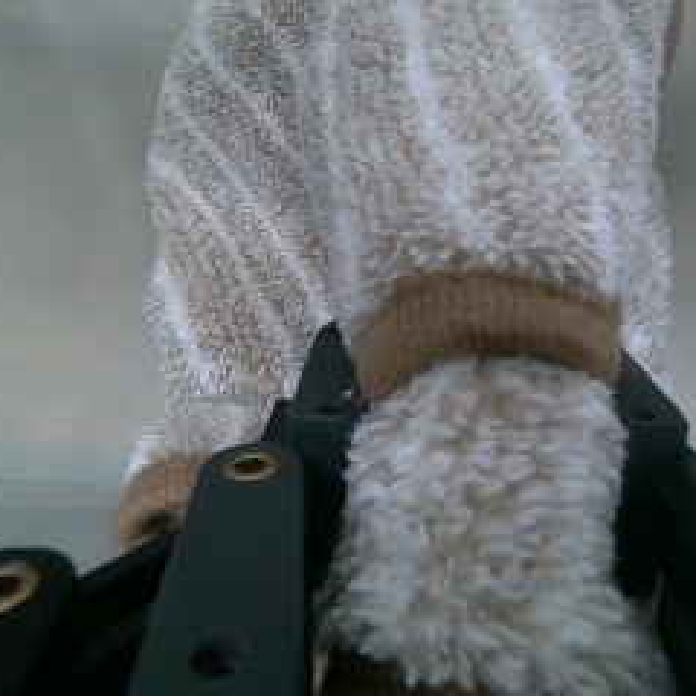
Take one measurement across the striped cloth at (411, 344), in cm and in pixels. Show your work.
Real span ≈ 8.5 cm
Edges: (158, 340), (662, 349)
Span in the image = √((662 - 158)² + (349 - 340)²) = 504 px
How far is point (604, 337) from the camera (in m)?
0.078
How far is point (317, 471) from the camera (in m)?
0.077
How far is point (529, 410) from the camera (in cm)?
7.1
